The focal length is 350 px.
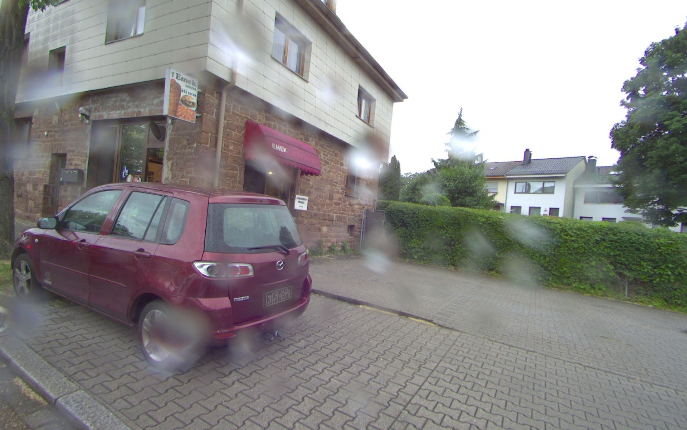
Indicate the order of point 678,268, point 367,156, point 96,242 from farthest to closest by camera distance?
1. point 367,156
2. point 678,268
3. point 96,242

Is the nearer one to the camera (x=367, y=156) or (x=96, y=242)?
(x=96, y=242)

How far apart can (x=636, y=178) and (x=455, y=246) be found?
2003 cm

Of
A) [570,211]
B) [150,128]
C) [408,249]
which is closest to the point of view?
[150,128]

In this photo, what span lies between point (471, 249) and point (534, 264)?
6.24 ft

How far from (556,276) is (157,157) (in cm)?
1267

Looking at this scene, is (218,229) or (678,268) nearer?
(218,229)

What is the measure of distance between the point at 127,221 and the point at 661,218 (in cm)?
3195

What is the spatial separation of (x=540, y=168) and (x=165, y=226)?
43.6 m

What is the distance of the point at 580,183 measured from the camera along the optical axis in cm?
3764

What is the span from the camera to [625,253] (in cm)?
1010

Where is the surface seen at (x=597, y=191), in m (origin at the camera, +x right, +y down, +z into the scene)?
(26.67, -3.39, 37.27)

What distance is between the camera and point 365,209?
14.5 meters

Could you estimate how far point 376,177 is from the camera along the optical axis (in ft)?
50.2

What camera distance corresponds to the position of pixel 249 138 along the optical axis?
838 centimetres

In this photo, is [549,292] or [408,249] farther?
[408,249]

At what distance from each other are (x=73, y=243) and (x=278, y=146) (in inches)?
213

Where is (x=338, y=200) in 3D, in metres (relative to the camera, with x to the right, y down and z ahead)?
(-0.23, -0.84, 12.67)

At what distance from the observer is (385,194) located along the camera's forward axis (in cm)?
3983

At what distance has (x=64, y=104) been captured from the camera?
10380mm

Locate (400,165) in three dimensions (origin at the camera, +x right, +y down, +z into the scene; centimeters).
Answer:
(628, -639, 3976)

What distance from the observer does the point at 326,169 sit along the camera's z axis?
11793 millimetres

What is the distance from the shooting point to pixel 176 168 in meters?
7.78
